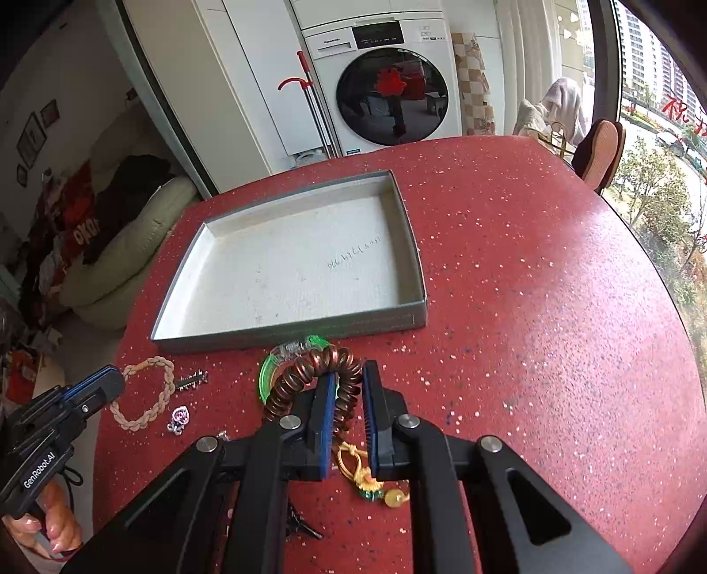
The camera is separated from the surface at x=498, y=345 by 191 mm.
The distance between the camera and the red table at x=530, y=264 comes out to 224 mm.
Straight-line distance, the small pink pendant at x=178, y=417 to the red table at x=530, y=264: 380 mm.
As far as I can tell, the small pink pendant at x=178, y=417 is 214 mm from the camera.
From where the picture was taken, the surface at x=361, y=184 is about 331 mm away.
